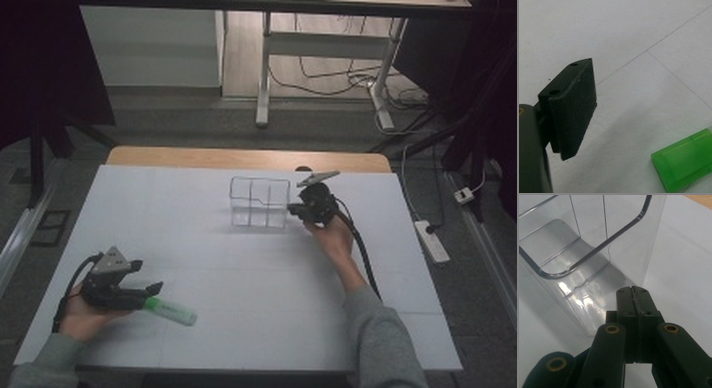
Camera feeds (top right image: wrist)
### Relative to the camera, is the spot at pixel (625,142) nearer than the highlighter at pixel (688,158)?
No

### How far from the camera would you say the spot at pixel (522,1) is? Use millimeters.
207

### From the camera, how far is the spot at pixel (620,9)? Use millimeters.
191

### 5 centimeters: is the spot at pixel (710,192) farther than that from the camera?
Yes

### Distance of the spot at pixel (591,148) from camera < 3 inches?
No

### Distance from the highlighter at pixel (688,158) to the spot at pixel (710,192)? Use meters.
0.025

